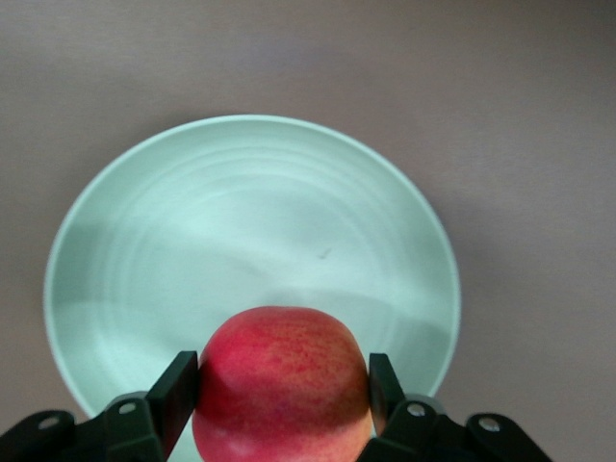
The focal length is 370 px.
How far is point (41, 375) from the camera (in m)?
0.23
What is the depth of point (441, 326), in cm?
21.7
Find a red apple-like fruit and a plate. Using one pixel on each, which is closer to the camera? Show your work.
Red apple-like fruit: pixel (283, 374), depth: about 13.0 cm
Plate: pixel (227, 216), depth: about 21.1 cm
Comparison: 13.0 < 21.1
Closer to the camera: red apple-like fruit
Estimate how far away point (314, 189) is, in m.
0.21
